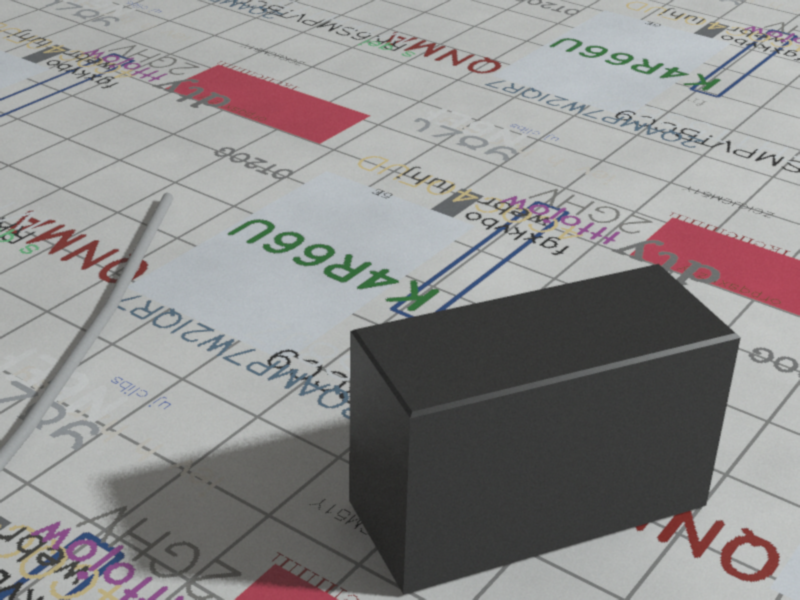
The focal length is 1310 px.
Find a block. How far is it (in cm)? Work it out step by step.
Location: (534, 421)
Edge pixels: (349, 468), (730, 386)
Size in the image = √((730 − 349)² + (468 − 386)²) = 390 px
Physical size ≈ 11.0 cm
Depth = focal length × physical size ÷ size in the image = 1310 × 11.0 ÷ 390 = 36.9 cm
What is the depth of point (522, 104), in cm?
62.9
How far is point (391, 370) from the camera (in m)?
0.337
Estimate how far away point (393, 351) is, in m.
0.344
